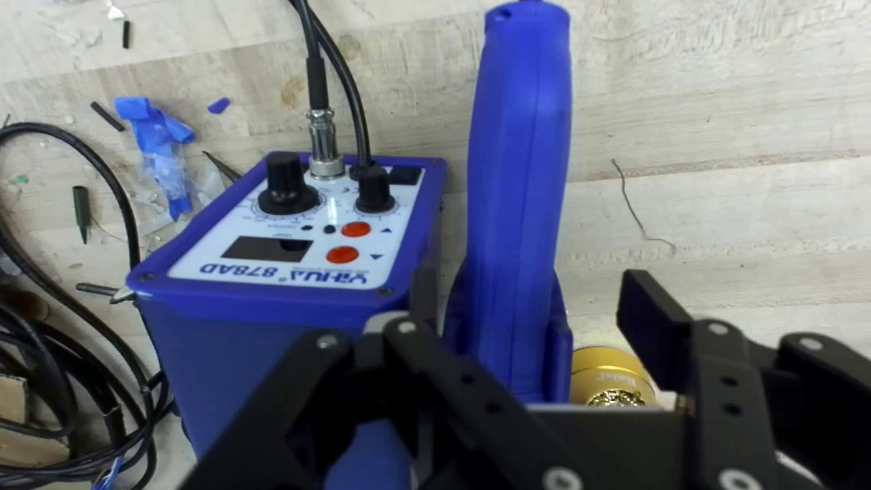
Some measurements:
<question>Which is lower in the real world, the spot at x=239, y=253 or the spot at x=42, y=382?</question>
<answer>the spot at x=42, y=382</answer>
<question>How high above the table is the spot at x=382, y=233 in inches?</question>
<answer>3.5 inches</answer>
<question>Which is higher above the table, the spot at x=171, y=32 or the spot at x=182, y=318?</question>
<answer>the spot at x=182, y=318</answer>
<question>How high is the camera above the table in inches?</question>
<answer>10.4 inches</answer>
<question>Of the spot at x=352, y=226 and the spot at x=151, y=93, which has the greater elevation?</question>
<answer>the spot at x=352, y=226</answer>
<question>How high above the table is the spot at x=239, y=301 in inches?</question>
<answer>5.5 inches</answer>
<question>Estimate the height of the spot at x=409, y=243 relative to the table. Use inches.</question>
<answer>3.7 inches</answer>
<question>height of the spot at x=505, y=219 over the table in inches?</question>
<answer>4.3 inches</answer>
